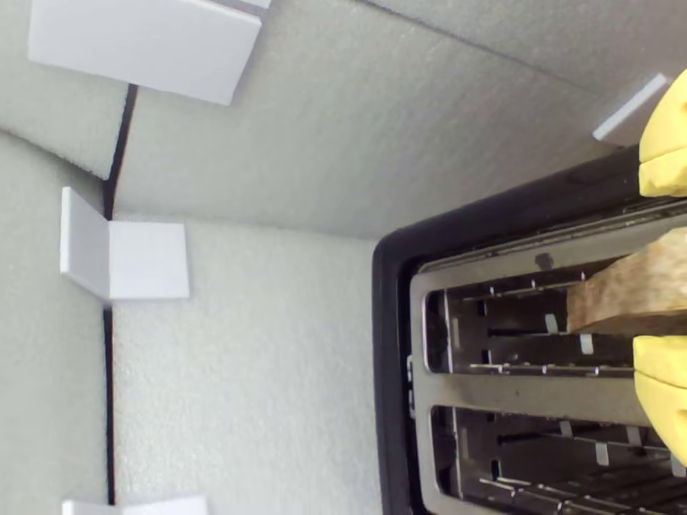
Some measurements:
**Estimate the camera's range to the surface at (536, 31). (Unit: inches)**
Looks like 15.4 inches.

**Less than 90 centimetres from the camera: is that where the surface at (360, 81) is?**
yes

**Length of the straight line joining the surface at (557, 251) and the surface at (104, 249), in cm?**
I'd say 35.1 centimetres.

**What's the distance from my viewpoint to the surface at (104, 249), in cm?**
Looks like 44.4 centimetres.

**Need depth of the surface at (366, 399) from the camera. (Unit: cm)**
The surface at (366, 399) sits about 48.2 centimetres away.

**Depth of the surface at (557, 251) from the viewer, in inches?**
Maybe 10.8 inches.

